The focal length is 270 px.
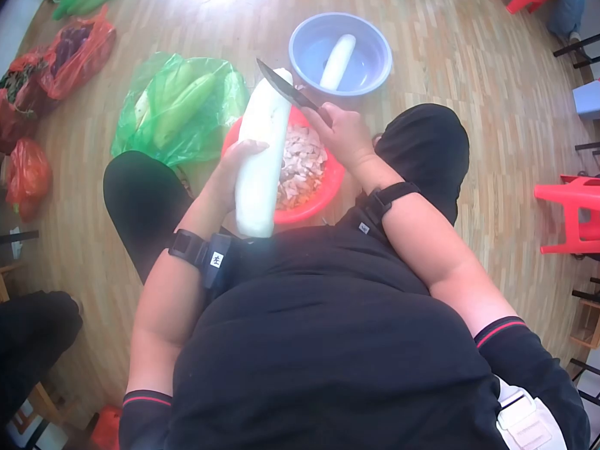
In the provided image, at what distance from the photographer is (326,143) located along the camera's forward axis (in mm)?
367

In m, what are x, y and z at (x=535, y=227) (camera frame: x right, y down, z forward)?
(1.069, 0.023, 0.865)

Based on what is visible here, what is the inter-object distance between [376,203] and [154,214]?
35.4cm

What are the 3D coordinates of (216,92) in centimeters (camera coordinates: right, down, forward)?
(-25.8, -37.3, 67.8)

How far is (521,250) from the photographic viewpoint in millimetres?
869

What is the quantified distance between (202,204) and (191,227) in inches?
1.26

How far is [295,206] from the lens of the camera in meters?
0.728

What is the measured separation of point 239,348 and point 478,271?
26.9 cm

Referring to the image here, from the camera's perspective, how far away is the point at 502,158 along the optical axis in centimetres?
81.8

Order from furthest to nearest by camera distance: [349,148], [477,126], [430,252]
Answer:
1. [477,126]
2. [349,148]
3. [430,252]

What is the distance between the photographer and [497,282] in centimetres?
87.9

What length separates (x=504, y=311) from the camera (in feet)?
0.657

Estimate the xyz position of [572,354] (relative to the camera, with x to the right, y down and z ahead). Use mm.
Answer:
(2028, 1088, 1029)

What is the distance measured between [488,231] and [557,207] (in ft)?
1.893

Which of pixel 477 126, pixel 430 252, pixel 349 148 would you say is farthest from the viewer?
pixel 477 126

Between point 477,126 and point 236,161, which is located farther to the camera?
point 477,126

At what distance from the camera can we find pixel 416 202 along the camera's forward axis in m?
0.320

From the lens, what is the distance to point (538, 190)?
0.851m

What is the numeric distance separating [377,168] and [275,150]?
0.143 m

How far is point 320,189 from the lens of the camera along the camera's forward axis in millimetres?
735

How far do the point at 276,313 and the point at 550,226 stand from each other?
4.666 feet

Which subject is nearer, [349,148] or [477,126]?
[349,148]
